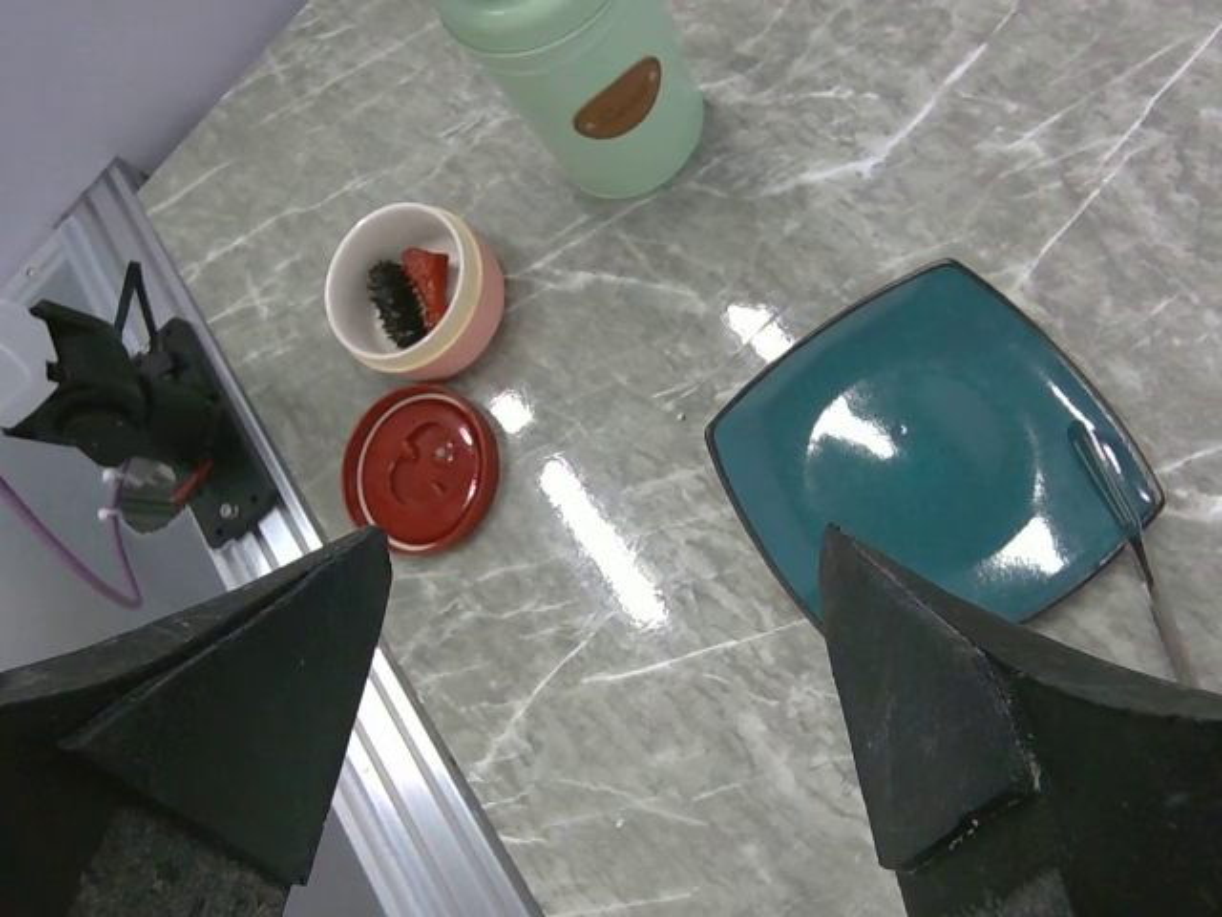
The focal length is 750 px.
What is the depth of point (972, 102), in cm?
43.9
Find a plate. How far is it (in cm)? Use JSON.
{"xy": [909, 425], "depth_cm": 40.5}
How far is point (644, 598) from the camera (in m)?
0.458
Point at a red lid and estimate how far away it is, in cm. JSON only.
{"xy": [422, 463], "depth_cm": 52.2}
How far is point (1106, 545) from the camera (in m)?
0.363
